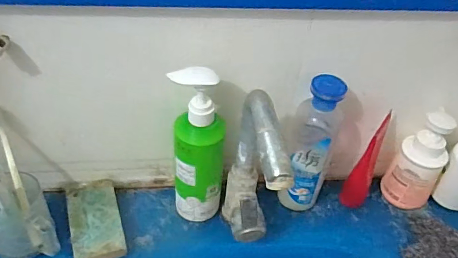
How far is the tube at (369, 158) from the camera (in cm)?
61.7
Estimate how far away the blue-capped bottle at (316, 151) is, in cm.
57.6
